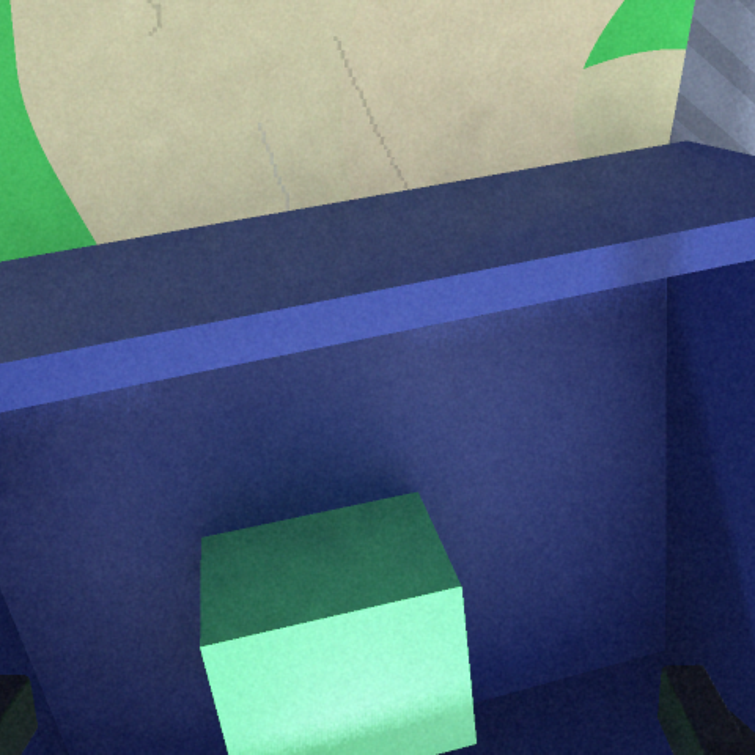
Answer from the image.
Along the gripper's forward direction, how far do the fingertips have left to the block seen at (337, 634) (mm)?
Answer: Approximately 22 mm
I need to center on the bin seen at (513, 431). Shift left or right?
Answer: Right
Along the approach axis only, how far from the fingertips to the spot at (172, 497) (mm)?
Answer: Approximately 48 mm
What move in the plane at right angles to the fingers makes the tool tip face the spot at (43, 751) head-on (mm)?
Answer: 66 mm to the left and 41 mm down
